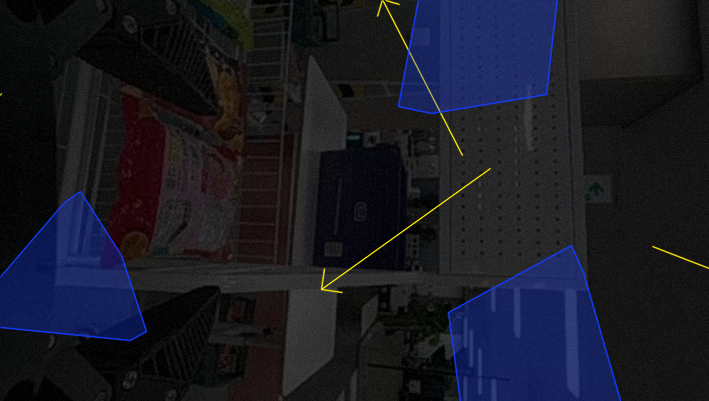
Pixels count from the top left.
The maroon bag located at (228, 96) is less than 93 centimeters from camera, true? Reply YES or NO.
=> YES
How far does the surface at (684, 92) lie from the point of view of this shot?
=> 189.8 centimeters
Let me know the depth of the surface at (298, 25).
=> 183.5 centimeters
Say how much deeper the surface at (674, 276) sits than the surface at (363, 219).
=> 54.1 centimeters
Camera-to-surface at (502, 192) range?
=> 45.9 centimeters
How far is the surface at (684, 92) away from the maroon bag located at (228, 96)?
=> 241.6 centimeters
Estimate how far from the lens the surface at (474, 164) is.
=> 48.1 centimeters
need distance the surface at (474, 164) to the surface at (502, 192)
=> 5.3 centimeters
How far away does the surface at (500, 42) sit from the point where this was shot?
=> 50.9 centimeters
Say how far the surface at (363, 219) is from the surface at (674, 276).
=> 174.4 centimeters
